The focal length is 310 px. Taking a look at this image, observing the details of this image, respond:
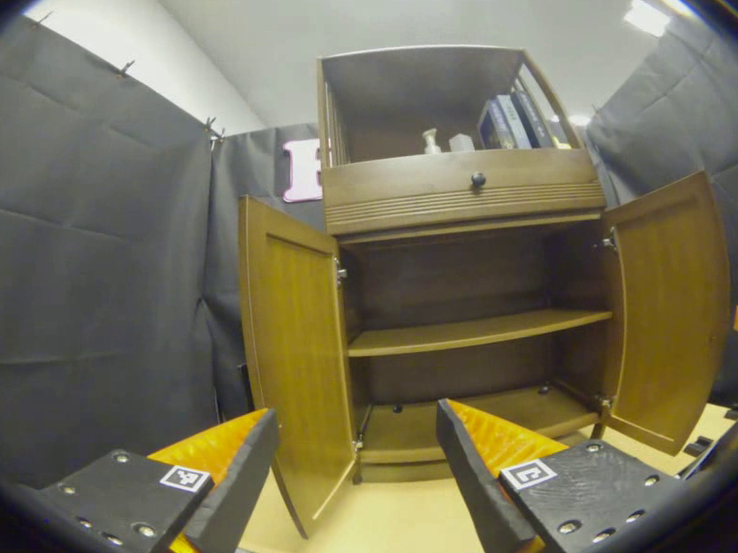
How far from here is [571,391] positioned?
712 mm

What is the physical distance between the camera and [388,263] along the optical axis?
0.884 m

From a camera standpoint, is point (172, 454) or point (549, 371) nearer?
point (172, 454)

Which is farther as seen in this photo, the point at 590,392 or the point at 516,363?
the point at 516,363

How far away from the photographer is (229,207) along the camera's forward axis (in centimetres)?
86.7

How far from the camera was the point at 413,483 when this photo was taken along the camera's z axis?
1.780 feet

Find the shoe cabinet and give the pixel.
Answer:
(464, 186)

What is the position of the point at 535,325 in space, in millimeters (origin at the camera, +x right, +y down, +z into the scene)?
(368, 127, 595)

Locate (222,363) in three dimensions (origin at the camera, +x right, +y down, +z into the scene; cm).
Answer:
(-45.7, 32.0, 85.1)

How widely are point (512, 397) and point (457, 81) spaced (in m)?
1.123

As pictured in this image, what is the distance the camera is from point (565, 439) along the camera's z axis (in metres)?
0.597

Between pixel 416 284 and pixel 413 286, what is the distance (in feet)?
0.042

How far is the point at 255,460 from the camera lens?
106 millimetres

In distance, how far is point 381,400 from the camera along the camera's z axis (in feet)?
2.924

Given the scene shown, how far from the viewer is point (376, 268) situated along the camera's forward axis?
883 millimetres

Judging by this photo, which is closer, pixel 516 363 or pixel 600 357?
pixel 600 357

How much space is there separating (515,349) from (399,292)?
457 mm

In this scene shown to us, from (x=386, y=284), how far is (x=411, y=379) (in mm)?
350
